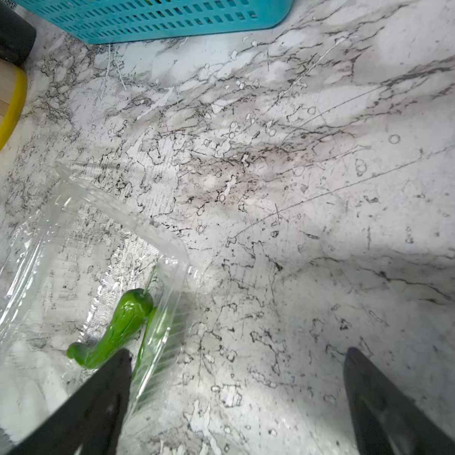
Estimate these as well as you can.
**Splitting the photo down the middle, which half would be safe to throw away if the part of the teal basket at (106, 21) is needed, right or left?**
right

**To spot the teal basket at (106, 21) near the beginning of an edge-to-edge sweep of the photo, should the sweep begin at the right or left edge?**
left

